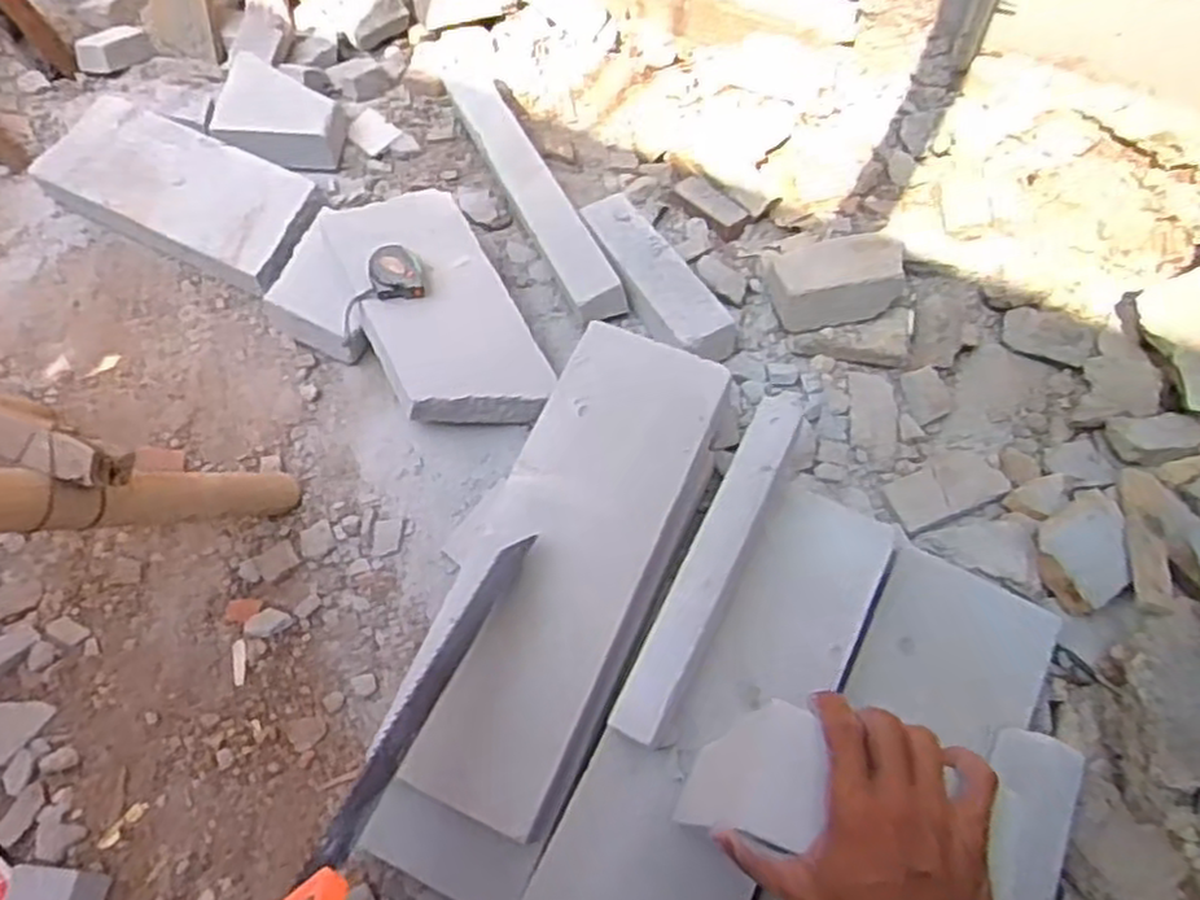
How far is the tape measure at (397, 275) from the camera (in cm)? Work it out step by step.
Endpoints: (367, 272), (425, 272)
Physical span: about 8.2 cm
Apparent span = 425 - 367 = 58 px
Focal length: about 830 px
Depth = focal length * physical span / apparent span = 830 * 8.2 / 58 = 117.3 cm
